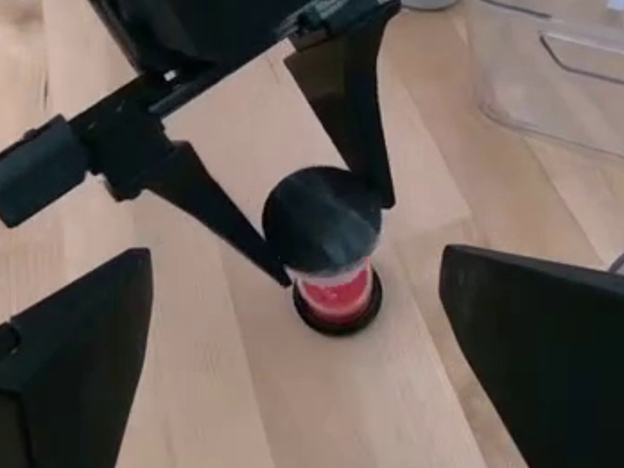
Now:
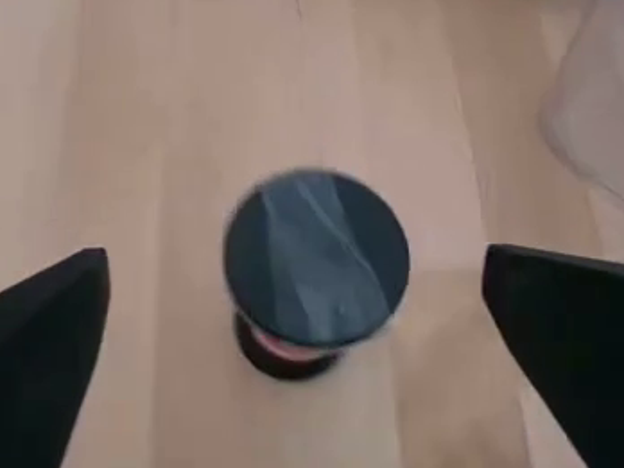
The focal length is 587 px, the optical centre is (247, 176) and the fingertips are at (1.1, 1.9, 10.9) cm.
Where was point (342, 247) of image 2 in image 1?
[337, 210]
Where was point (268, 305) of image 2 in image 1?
[300, 254]
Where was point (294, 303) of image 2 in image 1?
[316, 249]
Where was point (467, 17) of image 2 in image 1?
[401, 42]
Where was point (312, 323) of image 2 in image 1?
[332, 256]
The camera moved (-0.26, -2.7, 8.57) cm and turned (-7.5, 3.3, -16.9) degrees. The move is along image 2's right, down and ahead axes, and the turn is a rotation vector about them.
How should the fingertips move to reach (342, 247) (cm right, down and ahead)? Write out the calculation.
In image 1: (337, 210)
Lens distortion: small
Without the rotation = (337, 210) rotated by (7.5, -3.3, 16.9) degrees = (301, 154)
Shift in y = 154 − 247 = -93 px
Pixels from centre = 154 − 176 = -22 px
Depth = (focal length × move down − pixels from centre × move ahead) ÷ shift = (587 × (-2.7) − (-22) × 8.57) ÷ (-93) = (-1584.9 − (-188.54)) ÷ (-93) = -1396.36 ÷ (-93) = 15.0 cm
Right of the camera = (x − centre x) × depth ÷ focal length = (342 − 247) × 15.0 ÷ 587 = 2.4 cm
Down from the camera = (y − centre y) × depth ÷ focal length = (247 − 176) × 15.0 ÷ 587 = 1.8 cm
Offset = (right, down, depth) − fingertips = (2.4, 1.8, 15.0) − (1.1, 1.9, 10.9) = (1.3, -0.1, 4.1) cm
Would closing now pinch that exact spot? no
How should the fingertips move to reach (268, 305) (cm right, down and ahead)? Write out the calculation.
In image 1: (300, 254)
Lens distortion: small
Without the rotation = (300, 254) rotated by (7.5, -3.3, 16.9) degrees = (253, 185)
Shift in y = 185 − 305 = -120 px
Pixels from centre = 185 − 176 = 9 px
Depth = (focal length × move down − pixels from centre × move ahead) ÷ shift = (587 × (-2.7) − 9 × 8.57) ÷ (-120) = (-1584.9 − 77.13) ÷ (-120) = -1662.03 ÷ (-120) = 13.9 cm
Right of the camera = (x − centre x) × depth ÷ focal length = (268 − 247) × 13.9 ÷ 587 = 0.5 cm
Down from the camera = (y − centre y) × depth ÷ focal length = (305 − 176) × 13.9 ÷ 587 = 3.1 cm
Offset = (right, down, depth) − fingertips = (0.5, 3.1, 13.9) − (1.1, 1.9, 10.9) = (-0.6, 1.2, 3.0) cm
Would closing now pinch that exact spot? no
